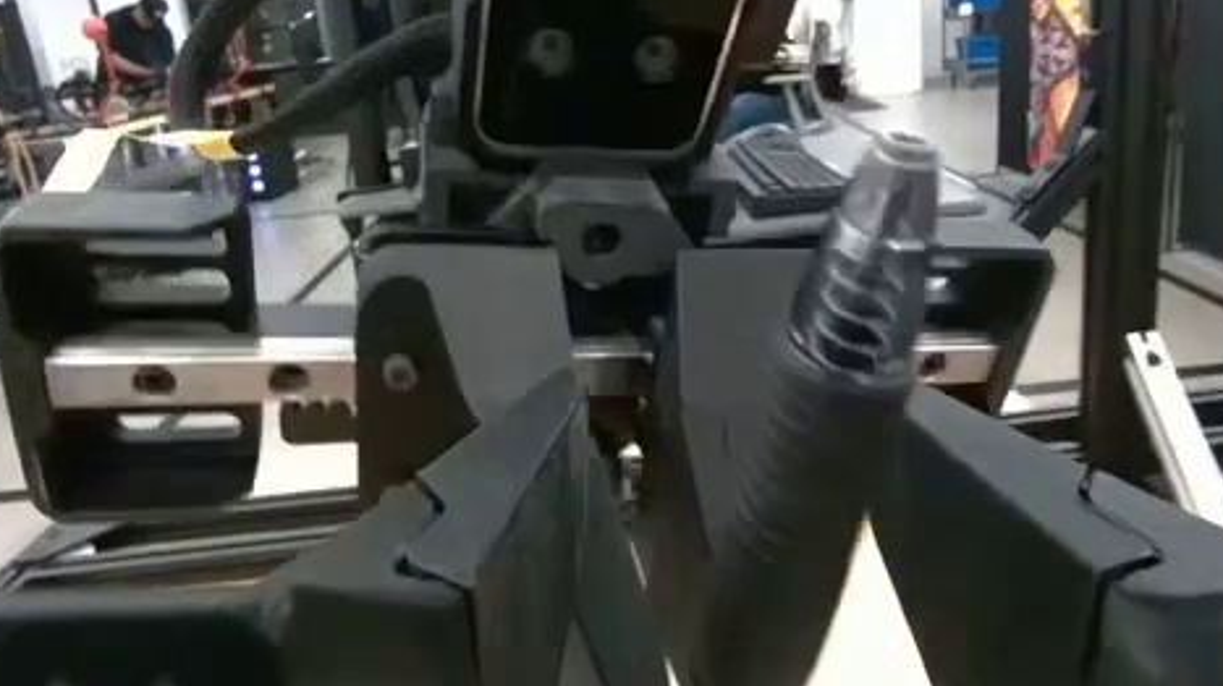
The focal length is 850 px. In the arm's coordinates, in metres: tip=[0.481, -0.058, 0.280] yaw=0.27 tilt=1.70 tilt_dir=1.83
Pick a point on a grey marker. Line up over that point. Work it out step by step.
Grey marker: at (844, 357)
Where the gripper would land: (723, 478)
Error right in the picture ≈ 0.011 m
Error up in the picture ≈ -0.025 m, after correcting for the viewing angle (in raw pixels, the point is above the landing spot)
Picture right, in the arm's axes = (cos(yaw), sin(yaw)) = (cos(0.27), sin(0.27)) = (0.964, 0.267)
Picture up, in the arm's axes = (-sin(yaw), cos(yaw)) = (-0.267, 0.964)
Move = error right · picture right + error up · picture up = 0.011 · (0.964, 0.267) + (-0.025) · (-0.267, 0.964) = (0.017, -0.021) m
New position = tip + move = (0.481, -0.058) + (0.017, -0.021) = (0.498, -0.079) m
Length of the move = √(0.017² + (-0.021)²) = 0.027 m
Lined up already (within 0.02 m)? 0.027 ≥ 0.02, so no
